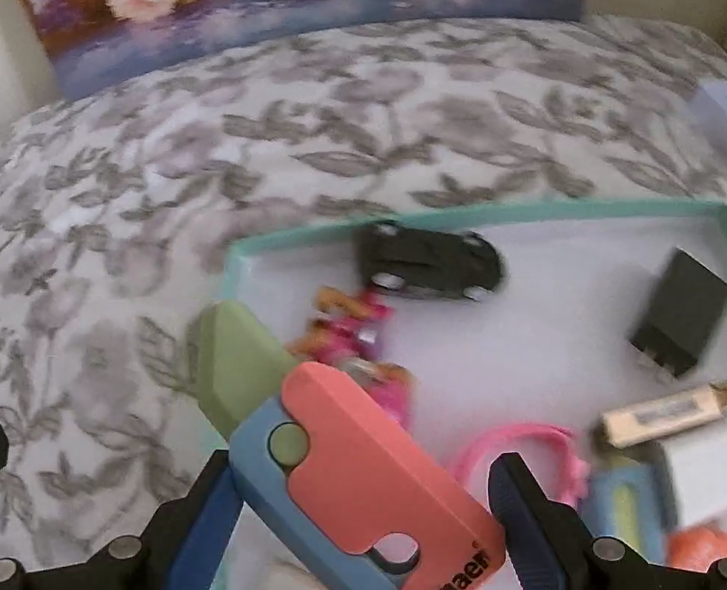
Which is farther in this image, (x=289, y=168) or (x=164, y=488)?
(x=289, y=168)

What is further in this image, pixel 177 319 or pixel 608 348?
pixel 177 319

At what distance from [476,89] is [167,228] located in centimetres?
24.9

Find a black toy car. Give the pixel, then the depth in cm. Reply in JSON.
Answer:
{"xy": [431, 260], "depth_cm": 21.3}

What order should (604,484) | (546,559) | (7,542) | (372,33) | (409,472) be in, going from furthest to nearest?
(372,33)
(7,542)
(604,484)
(409,472)
(546,559)

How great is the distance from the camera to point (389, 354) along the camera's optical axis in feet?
0.72

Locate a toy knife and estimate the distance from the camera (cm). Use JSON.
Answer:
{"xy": [354, 482], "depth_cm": 9.7}

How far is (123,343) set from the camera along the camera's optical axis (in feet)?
0.82

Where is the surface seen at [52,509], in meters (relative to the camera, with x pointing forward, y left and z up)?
(0.202, 0.187, -0.124)

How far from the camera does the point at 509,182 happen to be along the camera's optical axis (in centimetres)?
26.8

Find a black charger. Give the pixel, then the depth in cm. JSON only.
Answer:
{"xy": [679, 312], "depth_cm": 17.9}

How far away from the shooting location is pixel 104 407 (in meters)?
0.23

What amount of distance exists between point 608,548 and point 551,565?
0.01 meters

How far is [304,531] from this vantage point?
9.5cm

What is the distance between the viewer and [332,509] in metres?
0.10

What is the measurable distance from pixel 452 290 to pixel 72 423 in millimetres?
234

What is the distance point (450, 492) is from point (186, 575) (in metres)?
0.06

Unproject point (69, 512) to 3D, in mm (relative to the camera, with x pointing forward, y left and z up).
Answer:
(201, 172, -122)

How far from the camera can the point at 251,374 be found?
11.2 centimetres

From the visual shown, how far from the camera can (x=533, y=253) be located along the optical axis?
23.6 centimetres

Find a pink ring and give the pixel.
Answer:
(571, 466)
